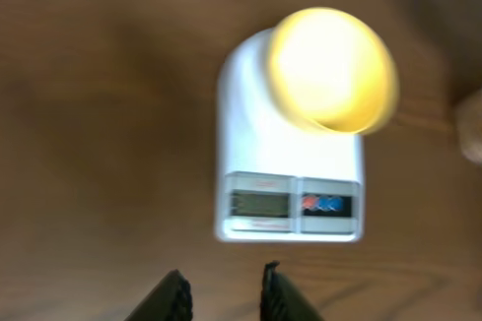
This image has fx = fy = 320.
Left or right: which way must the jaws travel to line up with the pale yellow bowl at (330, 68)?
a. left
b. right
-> b
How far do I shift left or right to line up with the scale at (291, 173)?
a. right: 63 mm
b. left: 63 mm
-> a
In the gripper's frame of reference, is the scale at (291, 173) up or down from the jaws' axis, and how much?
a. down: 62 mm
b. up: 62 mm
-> a
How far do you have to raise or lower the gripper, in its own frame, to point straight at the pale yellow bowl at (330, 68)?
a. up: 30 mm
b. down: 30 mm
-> a
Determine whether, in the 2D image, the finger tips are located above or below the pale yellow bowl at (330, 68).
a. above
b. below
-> b
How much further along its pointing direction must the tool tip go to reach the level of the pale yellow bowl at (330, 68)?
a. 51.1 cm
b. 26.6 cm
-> b
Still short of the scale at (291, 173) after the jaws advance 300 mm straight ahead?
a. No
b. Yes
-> a
